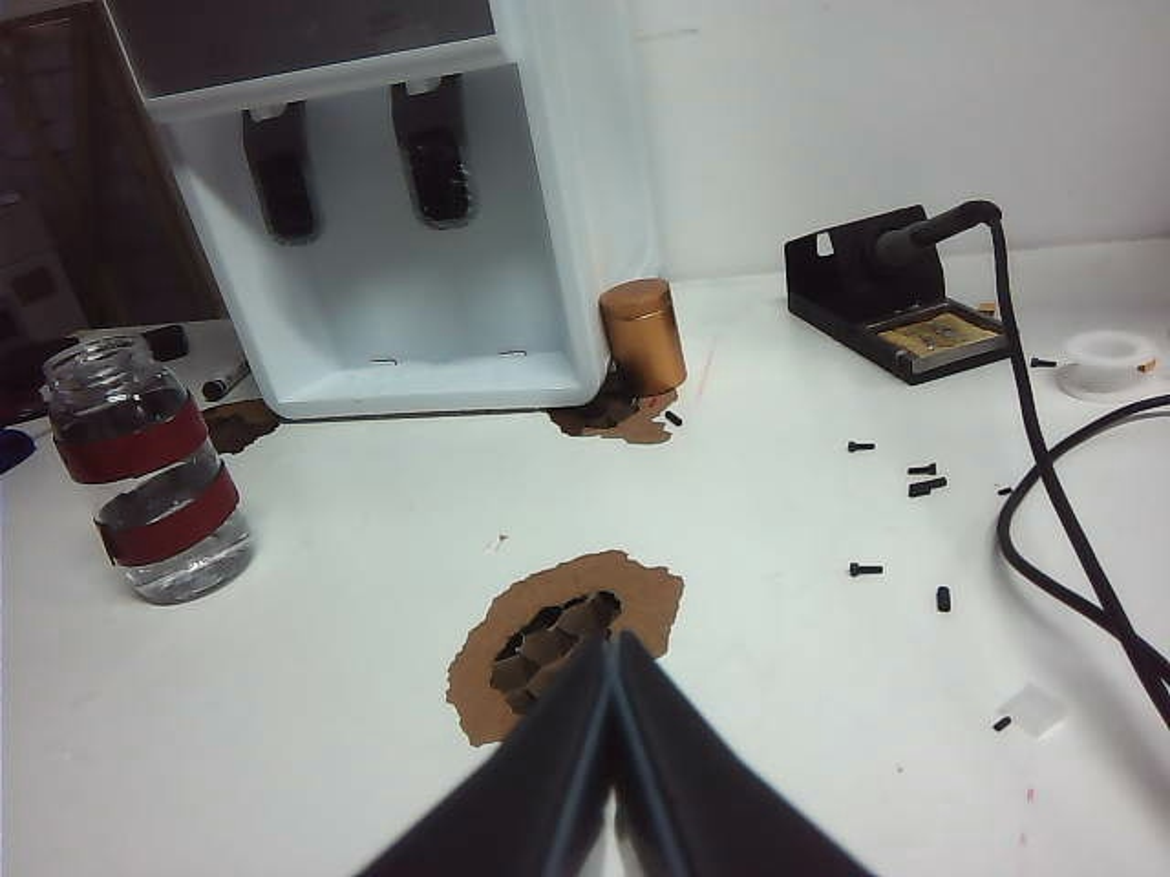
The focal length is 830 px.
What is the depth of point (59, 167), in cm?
201.5
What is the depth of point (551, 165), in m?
0.475
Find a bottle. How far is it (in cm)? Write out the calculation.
Pixel: (132, 439)
Opposite edges: (85, 342), (206, 592)
Size in the image = sqrt((206 - 85)^2 + (592 - 342)^2) = 278 px
Physical size: about 13.6 cm
Distance = focal length * physical size / size in the image = 830 * 13.6 / 278 = 40.6 cm
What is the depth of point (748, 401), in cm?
52.7
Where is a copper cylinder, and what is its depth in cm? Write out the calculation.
Pixel: (635, 309)
Opposite edges: (632, 282), (654, 394)
Size in the image = sqrt((654 - 632)^2 + (394 - 282)^2) = 114 px
Physical size: about 7.5 cm
Distance = focal length * physical size / size in the image = 830 * 7.5 / 114 = 54.6 cm
